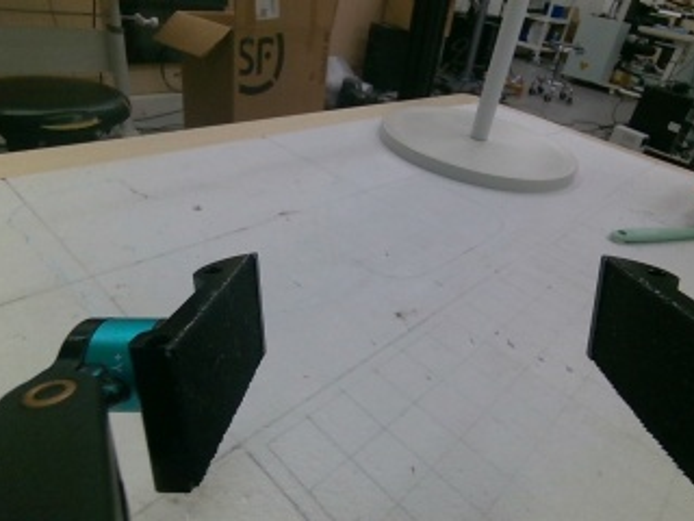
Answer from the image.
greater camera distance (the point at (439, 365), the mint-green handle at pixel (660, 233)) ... mint-green handle at pixel (660, 233)
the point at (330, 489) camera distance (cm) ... 16
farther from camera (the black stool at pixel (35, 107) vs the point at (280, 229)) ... black stool at pixel (35, 107)
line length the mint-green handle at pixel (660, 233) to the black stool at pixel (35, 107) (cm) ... 111
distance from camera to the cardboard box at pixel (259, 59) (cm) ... 174
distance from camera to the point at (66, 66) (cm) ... 170
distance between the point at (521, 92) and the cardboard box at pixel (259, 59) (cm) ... 269
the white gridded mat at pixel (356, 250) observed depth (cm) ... 30
